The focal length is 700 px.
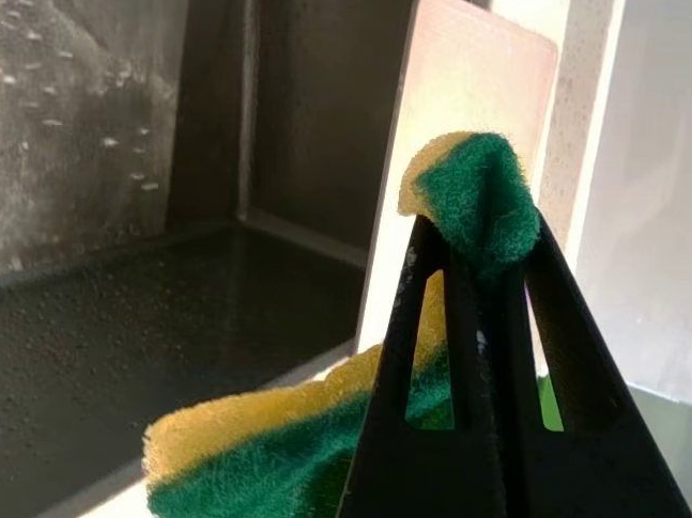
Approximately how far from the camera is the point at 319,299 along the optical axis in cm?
52.0

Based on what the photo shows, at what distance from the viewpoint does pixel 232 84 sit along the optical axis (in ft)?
1.97

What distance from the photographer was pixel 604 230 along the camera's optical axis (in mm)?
652

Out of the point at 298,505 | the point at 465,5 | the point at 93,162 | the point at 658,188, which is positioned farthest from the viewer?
the point at 658,188

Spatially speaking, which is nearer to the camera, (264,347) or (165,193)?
(264,347)

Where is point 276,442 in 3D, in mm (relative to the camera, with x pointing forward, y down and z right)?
(129, 33, -12)

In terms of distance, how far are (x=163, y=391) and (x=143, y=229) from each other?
0.20m

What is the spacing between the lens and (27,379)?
0.39 metres

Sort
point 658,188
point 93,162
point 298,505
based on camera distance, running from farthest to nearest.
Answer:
point 658,188, point 93,162, point 298,505

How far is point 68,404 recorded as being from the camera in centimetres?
37.7

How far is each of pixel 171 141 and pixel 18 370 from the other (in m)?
0.23

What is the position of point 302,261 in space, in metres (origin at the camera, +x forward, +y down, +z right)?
(0.575, 0.001, -0.034)

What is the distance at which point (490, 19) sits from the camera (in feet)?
1.60

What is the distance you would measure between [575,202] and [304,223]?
255 millimetres

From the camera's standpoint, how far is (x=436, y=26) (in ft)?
1.40

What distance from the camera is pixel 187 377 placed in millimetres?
409

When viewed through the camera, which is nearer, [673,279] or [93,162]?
[93,162]

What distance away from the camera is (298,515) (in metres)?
0.13

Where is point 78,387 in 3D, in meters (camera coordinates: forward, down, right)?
(0.391, 0.068, -0.141)

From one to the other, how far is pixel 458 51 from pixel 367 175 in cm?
14.4

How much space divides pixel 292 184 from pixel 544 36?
253 millimetres

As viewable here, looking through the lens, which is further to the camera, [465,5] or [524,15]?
[524,15]

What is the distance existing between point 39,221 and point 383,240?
235 mm
